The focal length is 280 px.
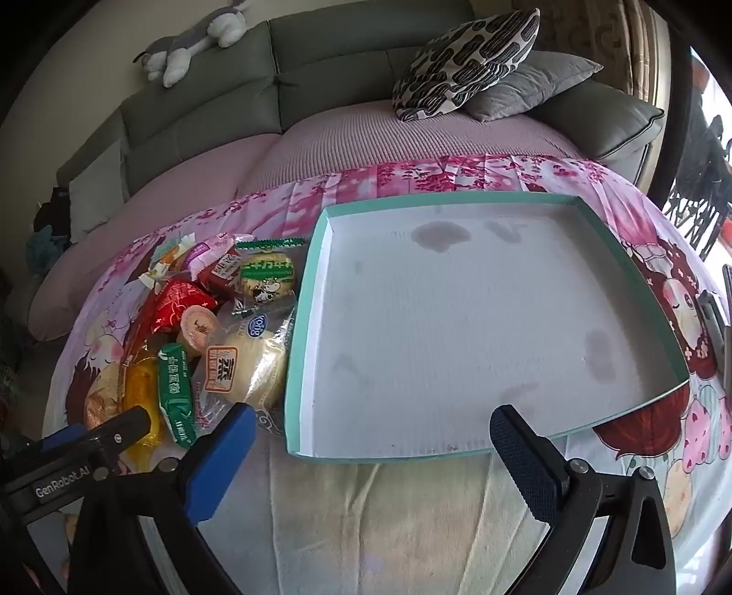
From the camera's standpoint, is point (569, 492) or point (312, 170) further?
point (312, 170)

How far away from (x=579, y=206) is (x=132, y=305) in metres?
0.577

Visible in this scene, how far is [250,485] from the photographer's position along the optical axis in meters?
0.155

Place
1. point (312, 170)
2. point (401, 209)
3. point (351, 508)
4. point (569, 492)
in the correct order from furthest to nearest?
point (312, 170)
point (401, 209)
point (351, 508)
point (569, 492)

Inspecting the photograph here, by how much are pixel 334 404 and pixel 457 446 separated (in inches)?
3.29

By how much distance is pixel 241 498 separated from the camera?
14.9 centimetres

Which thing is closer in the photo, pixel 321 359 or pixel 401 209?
pixel 321 359

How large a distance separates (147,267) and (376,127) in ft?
1.618

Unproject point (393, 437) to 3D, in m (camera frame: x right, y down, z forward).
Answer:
(0.013, 0.070, 0.162)

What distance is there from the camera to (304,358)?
7.20 inches

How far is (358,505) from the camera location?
14.0 cm

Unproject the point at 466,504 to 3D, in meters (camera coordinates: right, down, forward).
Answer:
(0.055, 0.104, 0.130)

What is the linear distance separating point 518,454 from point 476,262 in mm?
191

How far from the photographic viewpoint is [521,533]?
11.1cm

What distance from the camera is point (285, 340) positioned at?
17.6cm

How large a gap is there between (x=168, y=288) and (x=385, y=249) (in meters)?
0.214

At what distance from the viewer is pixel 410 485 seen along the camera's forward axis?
14.4 cm

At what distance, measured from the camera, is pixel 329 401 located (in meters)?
0.182

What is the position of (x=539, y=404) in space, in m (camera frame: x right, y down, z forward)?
(0.110, 0.053, 0.155)

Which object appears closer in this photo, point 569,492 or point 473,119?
point 569,492

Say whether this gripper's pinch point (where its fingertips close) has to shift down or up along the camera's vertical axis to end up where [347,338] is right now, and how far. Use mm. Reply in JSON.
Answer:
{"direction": "up", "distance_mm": 25}

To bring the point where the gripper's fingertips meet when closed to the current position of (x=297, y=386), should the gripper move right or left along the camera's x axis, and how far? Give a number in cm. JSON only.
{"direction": "left", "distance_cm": 4.7}

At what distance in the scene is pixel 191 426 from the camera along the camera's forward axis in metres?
0.161

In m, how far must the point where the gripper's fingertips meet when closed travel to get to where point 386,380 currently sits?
0.056

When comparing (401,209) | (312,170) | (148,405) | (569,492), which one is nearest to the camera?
(569,492)

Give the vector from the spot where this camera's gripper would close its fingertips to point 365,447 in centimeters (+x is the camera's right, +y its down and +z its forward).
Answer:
(-0.5, 4.0, 3.2)

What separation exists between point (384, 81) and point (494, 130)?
1.706ft
